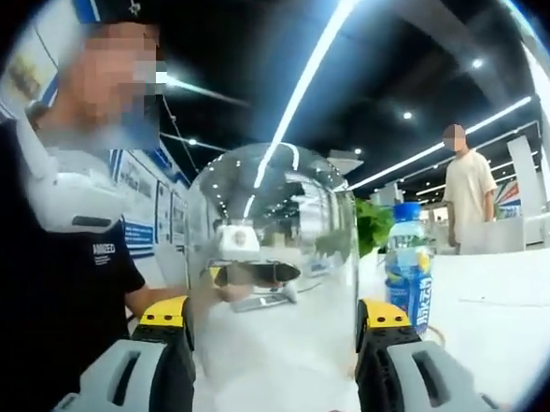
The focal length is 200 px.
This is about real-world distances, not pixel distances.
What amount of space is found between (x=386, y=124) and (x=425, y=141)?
1139 millimetres

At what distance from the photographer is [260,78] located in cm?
218.7

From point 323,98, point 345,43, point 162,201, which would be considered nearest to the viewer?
point 345,43

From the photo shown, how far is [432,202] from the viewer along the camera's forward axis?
4403 millimetres

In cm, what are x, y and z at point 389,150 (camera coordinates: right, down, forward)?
(245.4, -117.7, 359.7)

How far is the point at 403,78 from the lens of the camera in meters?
1.871

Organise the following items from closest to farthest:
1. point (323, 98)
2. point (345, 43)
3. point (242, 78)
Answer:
point (345, 43)
point (242, 78)
point (323, 98)

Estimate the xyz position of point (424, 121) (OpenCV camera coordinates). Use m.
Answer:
(2.672, -1.503, 2.544)

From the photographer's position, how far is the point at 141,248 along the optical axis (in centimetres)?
201.9

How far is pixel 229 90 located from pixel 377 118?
241.6 centimetres

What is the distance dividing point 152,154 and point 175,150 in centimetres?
112.4

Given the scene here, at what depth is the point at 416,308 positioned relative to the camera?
0.574ft

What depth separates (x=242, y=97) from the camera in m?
2.541

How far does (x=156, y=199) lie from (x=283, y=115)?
229.8cm

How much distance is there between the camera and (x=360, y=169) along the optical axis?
4.449 metres

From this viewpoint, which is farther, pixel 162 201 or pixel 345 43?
pixel 162 201

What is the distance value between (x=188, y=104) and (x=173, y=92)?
1.087 feet

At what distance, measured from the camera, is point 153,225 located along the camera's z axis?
8.167 feet

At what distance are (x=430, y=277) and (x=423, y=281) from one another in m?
0.016

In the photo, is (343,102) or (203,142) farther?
(203,142)

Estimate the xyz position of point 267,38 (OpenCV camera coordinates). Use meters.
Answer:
(-0.083, -1.839, 1.593)

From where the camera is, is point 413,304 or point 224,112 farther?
point 224,112

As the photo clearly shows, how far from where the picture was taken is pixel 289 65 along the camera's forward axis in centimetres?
197.9
